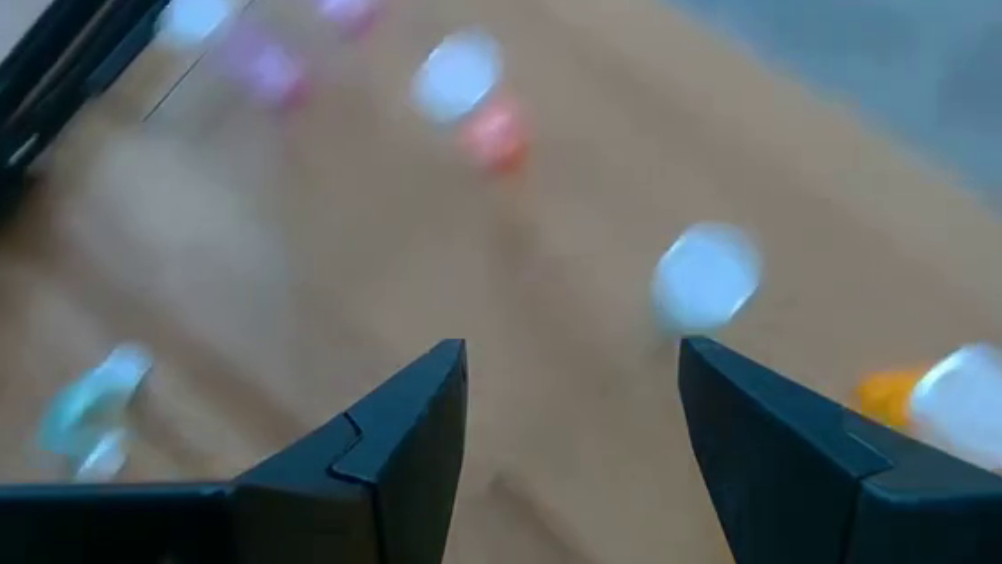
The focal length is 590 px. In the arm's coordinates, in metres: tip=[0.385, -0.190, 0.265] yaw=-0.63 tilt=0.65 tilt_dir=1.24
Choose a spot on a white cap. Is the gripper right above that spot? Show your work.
White cap: pixel (977, 402)
Where the gripper would land: (623, 386)
Offset right in the picture ≈ 0.095 m
Offset up in the picture ≈ -0.008 m
Picture right, in the arm's axes = (cos(yaw), sin(yaw)) = (cos(-0.63), sin(-0.63)) = (0.808, -0.589)
Picture up, in the arm's axes = (-sin(yaw), cos(yaw)) = (0.589, 0.808)
Move = offset right × picture right + offset up × picture up = 0.095 × (0.808, -0.589) + (-0.008) × (0.589, 0.808) = (0.072, -0.062) m
Target = tip + move = (0.385, -0.190) + (0.072, -0.062) = (0.457, -0.252) m
Distance to move = √(0.072² + (-0.062)²) = 0.095 m
Lined up (within 0.02 m)? 0.095 ≥ 0.02, so no
